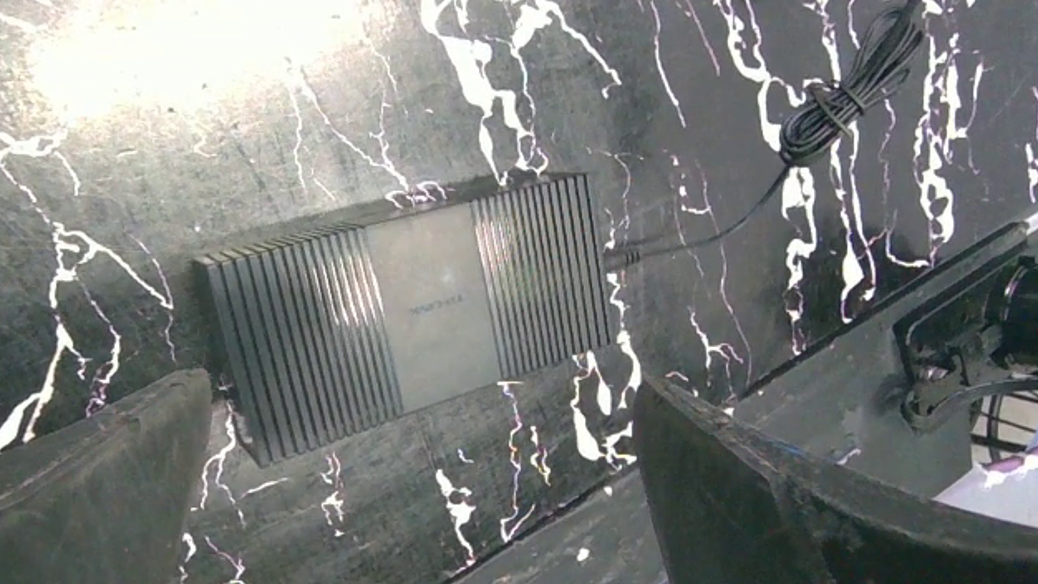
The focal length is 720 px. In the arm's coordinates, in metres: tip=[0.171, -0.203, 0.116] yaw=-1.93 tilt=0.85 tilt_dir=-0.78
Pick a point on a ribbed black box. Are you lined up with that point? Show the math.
Ribbed black box: at (392, 306)
Spot straight below the gripper: (301, 328)
Error right in the picture ~ 0.032 m
Error up in the picture ~ 0.007 m
Picture right, in the arm's axes = (cos(yaw), sin(yaw)) = (cos(-1.93), sin(-1.93)) = (-0.352, -0.936)
Picture up, in the arm's axes = (-sin(yaw), cos(yaw)) = (0.936, -0.352)
Move = error right * picture right + error up * picture up = 0.032 * (-0.352, -0.936) + 0.007 * (0.936, -0.352) = (-0.005, -0.032) m
Target = tip + move = (0.171, -0.203) + (-0.005, -0.032) = (0.166, -0.235) m
Length of the move = sqrt((-0.005)**2 + (-0.032)**2) = 0.032 m
Lined up (within 0.02 m)? 0.032 >= 0.02, so no
